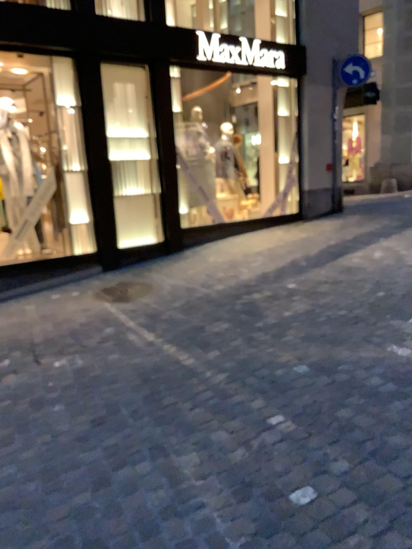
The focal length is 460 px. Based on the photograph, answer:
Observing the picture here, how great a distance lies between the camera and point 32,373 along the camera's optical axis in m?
3.42

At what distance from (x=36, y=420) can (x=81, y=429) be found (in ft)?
1.17

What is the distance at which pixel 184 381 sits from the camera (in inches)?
116

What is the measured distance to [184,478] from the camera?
6.61ft

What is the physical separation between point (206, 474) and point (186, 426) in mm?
413

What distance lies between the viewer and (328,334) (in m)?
3.29

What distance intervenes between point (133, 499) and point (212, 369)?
122 centimetres

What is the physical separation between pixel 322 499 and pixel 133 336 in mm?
2380

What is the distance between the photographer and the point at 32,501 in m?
2.01

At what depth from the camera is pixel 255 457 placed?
6.84ft

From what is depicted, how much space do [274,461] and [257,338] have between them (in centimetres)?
143

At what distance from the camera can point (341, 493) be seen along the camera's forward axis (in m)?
1.78

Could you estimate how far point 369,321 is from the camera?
3389mm

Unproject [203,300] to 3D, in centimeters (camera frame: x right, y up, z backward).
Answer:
(-1, -31, -458)

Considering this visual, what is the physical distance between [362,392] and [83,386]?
176 centimetres

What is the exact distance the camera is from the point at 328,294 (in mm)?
4180

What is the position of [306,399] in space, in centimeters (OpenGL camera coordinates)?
(55, -70, -249)

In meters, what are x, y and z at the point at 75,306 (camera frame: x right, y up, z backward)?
(-1.36, -0.40, -4.86)
